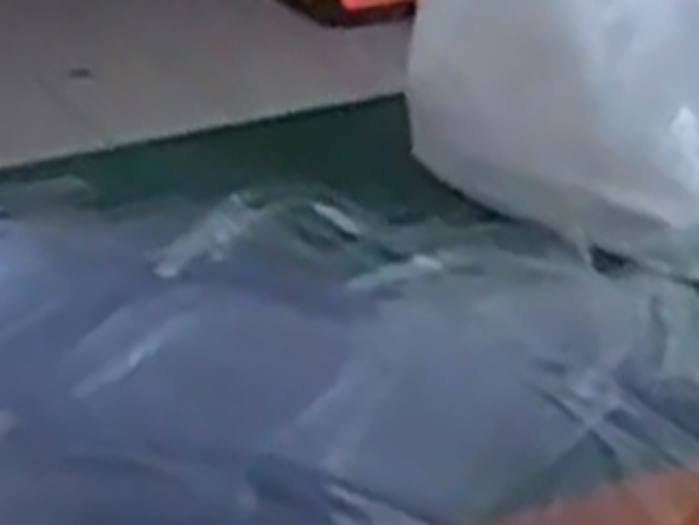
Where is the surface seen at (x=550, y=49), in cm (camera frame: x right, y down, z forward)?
(11.6, -12.3, 100.4)

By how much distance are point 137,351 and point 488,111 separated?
0.976 ft

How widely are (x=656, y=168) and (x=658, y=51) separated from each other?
2.97 inches

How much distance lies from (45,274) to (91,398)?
93mm

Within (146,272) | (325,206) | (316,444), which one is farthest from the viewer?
(325,206)

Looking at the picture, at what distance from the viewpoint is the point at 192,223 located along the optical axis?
0.925m

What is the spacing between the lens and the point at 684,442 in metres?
0.809

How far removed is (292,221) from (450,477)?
247mm

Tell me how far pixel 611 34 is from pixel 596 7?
0.065 feet

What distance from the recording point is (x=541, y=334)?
83.3cm

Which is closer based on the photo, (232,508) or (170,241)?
(232,508)

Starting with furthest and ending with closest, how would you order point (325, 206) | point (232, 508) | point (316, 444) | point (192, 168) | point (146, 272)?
1. point (192, 168)
2. point (325, 206)
3. point (146, 272)
4. point (316, 444)
5. point (232, 508)

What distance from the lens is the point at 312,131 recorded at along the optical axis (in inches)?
49.78

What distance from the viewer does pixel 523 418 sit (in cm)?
79.0

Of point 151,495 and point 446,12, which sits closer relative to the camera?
point 151,495

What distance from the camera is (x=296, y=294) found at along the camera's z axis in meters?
0.888

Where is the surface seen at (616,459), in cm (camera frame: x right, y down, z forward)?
(11.9, 8.8, 78.6)

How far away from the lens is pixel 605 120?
100.1 cm

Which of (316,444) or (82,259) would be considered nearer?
(316,444)

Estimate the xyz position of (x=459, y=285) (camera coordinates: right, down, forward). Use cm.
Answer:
(5.6, 1.2, 88.7)

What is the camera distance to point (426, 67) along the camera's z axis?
1040mm

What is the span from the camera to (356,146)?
1.272 metres

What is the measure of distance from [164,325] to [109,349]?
0.035m
